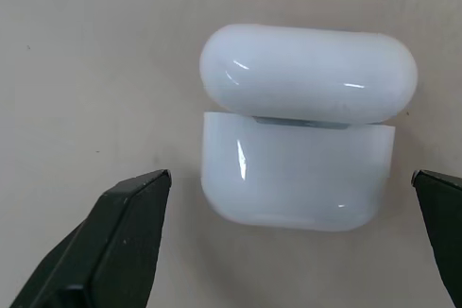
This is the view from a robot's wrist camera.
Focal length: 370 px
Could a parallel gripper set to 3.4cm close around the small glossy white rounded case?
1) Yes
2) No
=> 2
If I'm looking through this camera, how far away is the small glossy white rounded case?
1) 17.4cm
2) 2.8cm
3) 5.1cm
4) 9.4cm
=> 4
